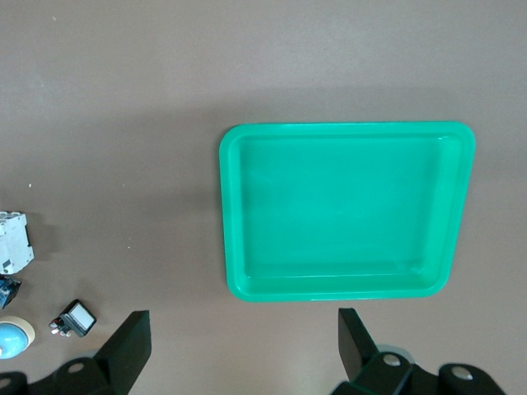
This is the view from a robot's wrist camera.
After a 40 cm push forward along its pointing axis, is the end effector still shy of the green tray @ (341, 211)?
Nope
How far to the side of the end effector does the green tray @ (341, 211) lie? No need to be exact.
12 cm to the right
